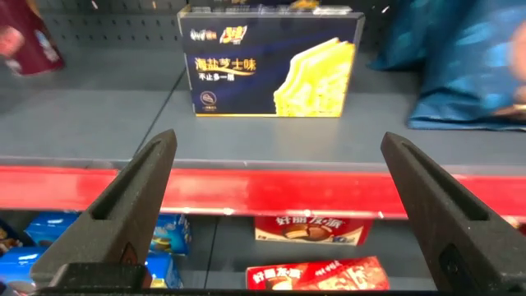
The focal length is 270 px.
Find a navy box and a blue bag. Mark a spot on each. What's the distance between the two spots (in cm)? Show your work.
Navy box: pixel (271, 67), depth ≈ 26.9 cm
Blue bag: pixel (460, 67), depth ≈ 26.6 cm
Offset in the image plane ≈ 18.8 cm
Depth offset = 26.9 − 26.6 = 0.3 cm
Straight-line distance = √(offset in the image plane² + depth offset²) = √(18.8² + 0.3²) = 18.8 cm
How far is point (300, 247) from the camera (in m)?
0.621
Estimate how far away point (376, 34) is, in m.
0.461
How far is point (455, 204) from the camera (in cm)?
8.3
